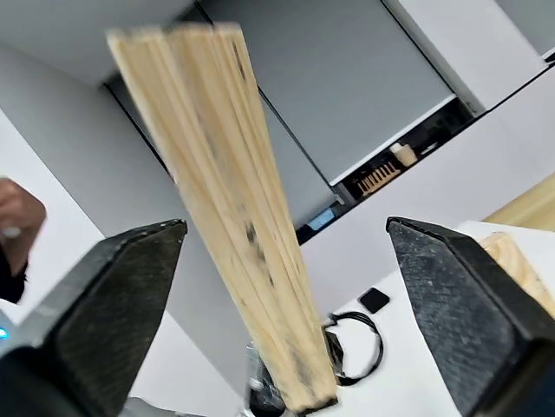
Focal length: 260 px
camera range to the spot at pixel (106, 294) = 2.4 in
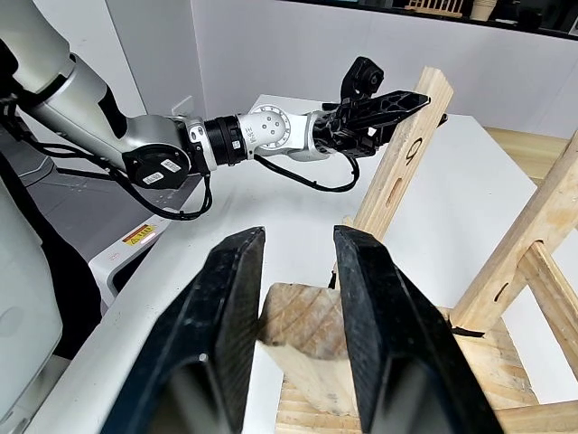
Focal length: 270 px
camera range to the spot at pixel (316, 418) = 9.4 in
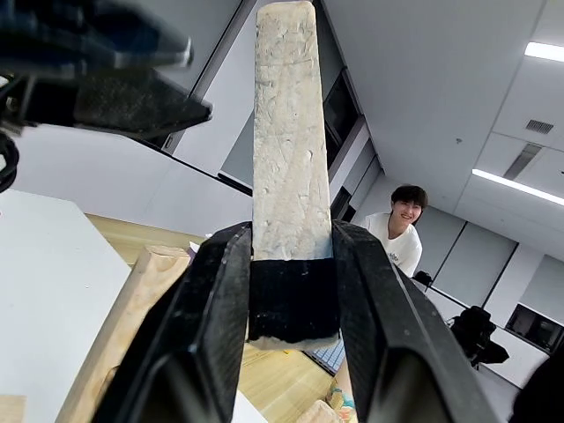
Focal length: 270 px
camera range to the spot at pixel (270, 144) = 3.9 in
